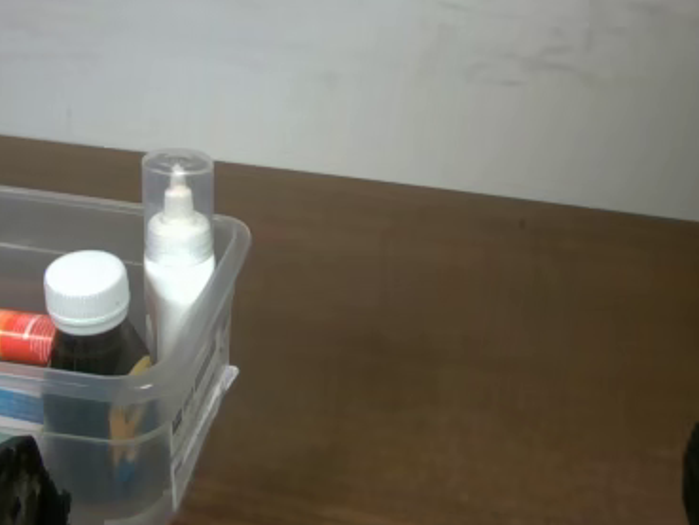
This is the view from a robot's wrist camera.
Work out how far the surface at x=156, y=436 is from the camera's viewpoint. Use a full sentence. Measured from the camera, the surface at x=156, y=436 is 23.2 cm away.
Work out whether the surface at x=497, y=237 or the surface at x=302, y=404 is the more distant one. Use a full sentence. Ranking the surface at x=497, y=237 and the surface at x=302, y=404 by depth, the farther comes out as the surface at x=497, y=237.
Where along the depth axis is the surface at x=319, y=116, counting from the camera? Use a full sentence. Seen from the camera, the surface at x=319, y=116 lies at a depth of 59.5 cm.
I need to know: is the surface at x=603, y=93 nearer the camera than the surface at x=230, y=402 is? no
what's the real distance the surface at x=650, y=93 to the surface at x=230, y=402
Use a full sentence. In the real scene, the surface at x=650, y=93 and the surface at x=230, y=402 are separated by 46.2 cm, point to point.
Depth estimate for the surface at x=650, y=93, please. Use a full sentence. Seen from the camera, the surface at x=650, y=93 lies at a depth of 55.4 cm.
